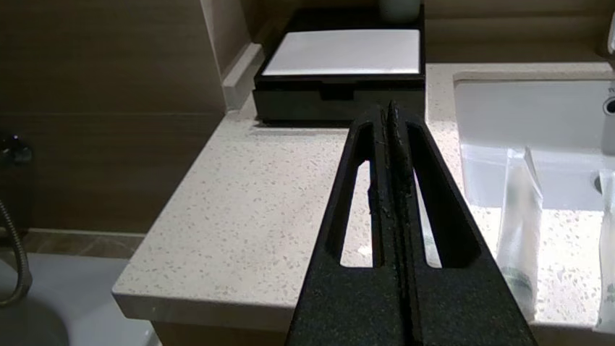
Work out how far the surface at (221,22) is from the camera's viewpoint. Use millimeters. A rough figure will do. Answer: 632 mm
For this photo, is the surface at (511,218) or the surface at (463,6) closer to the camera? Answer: the surface at (511,218)
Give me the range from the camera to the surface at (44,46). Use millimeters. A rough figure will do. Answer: 664 mm
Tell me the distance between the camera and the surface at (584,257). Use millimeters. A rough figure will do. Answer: 391 mm
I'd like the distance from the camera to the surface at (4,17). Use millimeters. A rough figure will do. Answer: 649 mm
